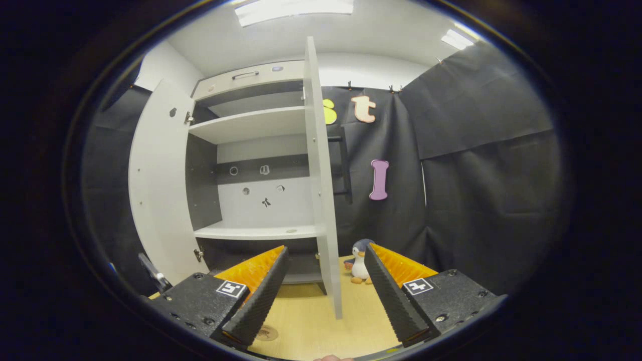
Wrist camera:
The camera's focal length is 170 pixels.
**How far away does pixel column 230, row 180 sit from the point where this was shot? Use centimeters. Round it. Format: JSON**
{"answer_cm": 72}

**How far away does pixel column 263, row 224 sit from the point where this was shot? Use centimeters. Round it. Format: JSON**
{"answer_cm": 75}

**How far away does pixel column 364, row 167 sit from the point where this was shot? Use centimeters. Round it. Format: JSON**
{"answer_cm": 102}

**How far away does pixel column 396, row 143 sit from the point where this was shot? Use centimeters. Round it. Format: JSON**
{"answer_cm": 101}

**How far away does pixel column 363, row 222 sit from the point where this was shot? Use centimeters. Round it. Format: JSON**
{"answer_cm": 104}

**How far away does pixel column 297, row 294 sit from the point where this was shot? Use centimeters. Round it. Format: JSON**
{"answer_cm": 54}

